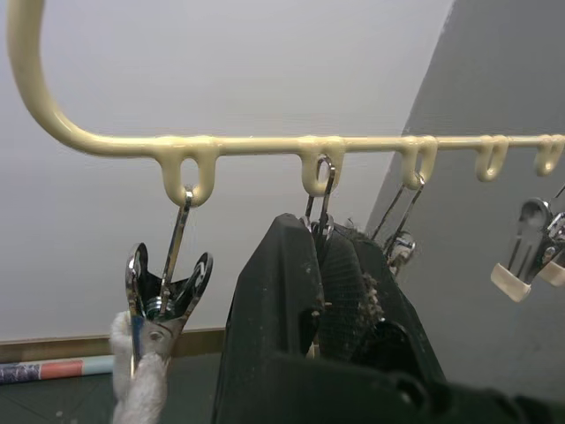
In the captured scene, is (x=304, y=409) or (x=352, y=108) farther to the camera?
(x=352, y=108)

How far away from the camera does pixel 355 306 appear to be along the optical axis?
0.069 m

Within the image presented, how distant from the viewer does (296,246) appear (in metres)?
0.074

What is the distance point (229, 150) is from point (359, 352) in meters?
0.072

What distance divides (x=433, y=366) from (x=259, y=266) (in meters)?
0.037

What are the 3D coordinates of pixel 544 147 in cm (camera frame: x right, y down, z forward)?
(14.3, -3.5, 18.7)

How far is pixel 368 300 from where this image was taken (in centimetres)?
6.7

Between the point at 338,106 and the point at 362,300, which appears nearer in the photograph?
the point at 362,300

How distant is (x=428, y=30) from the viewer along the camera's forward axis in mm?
742

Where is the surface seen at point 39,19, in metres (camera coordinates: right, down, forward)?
(-0.053, -0.042, 0.075)

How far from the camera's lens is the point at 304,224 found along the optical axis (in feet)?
0.296

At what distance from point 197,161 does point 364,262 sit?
0.201ft

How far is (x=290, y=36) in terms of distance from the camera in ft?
2.097

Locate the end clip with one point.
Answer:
[163, 291]

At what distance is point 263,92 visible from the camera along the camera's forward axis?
674 mm

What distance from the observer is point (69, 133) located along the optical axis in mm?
89

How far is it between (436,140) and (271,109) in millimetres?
580
